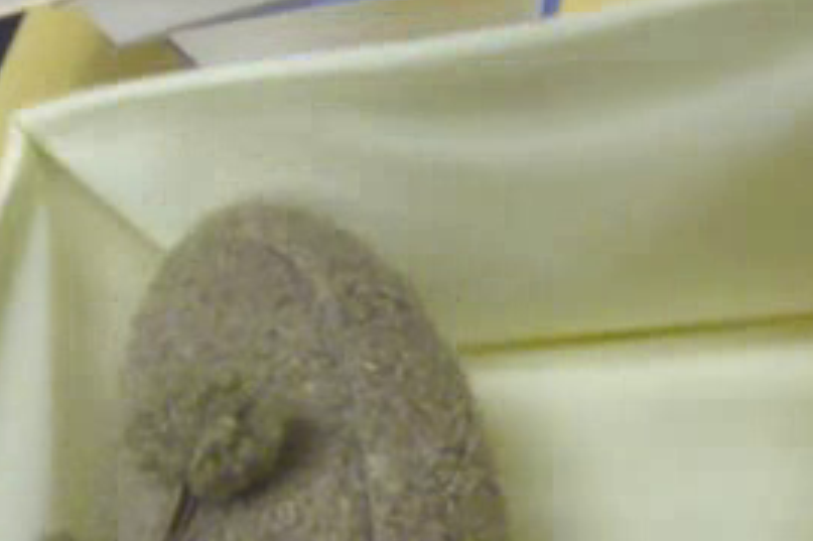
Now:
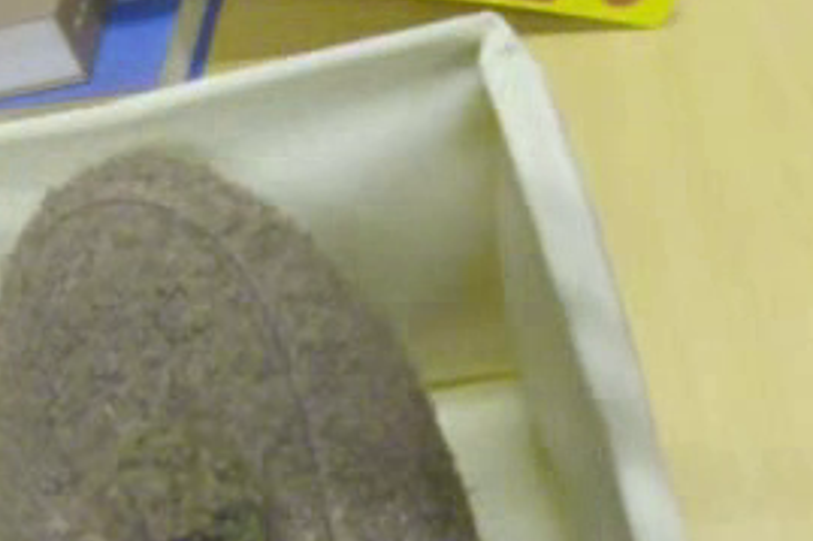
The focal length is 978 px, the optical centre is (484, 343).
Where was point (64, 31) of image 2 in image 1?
out of view
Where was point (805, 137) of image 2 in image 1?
out of view
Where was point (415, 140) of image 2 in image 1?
out of view
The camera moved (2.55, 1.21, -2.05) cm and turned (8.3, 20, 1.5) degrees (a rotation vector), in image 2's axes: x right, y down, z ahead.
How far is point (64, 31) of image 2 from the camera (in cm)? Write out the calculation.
Same point in image 1: out of view, so can't triangulate
Estimated depth ≈ 33.9 cm
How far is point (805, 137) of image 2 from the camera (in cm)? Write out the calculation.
Same point in image 1: out of view, so can't triangulate
Estimated depth ≈ 36.1 cm
